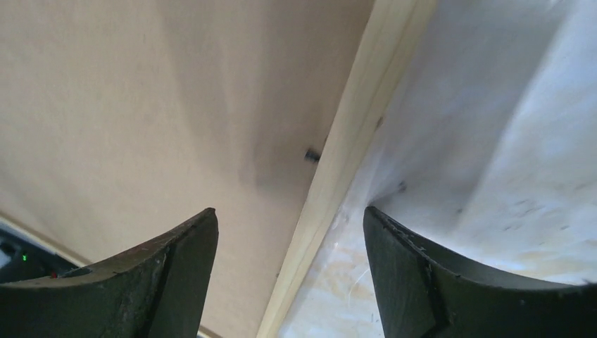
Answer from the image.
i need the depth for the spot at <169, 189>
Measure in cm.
Looks like 20.5 centimetres.
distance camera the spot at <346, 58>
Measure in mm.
Depth: 106 millimetres.
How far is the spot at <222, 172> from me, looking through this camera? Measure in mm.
The depth is 171 millimetres.
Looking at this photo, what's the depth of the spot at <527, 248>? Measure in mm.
Its depth is about 127 millimetres.
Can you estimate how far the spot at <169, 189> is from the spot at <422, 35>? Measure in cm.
It comes to 17.7 centimetres.
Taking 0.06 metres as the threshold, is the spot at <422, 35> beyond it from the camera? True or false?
True.
